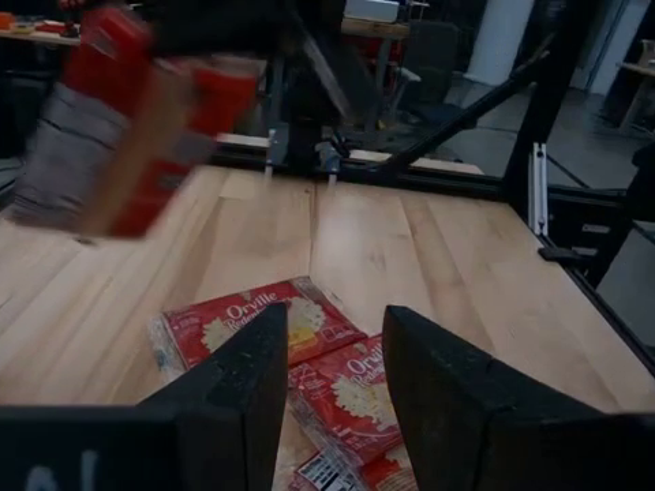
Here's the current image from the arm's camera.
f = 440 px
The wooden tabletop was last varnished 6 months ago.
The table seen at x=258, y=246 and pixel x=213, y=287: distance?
4.0 inches.
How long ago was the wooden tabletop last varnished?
6 months ago
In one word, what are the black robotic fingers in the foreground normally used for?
gripping
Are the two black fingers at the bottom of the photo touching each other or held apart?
held apart
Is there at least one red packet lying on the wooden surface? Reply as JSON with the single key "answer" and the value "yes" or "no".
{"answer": "yes"}
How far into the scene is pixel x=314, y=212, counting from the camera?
25.4 inches.
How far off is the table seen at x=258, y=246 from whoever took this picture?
21.4 inches.
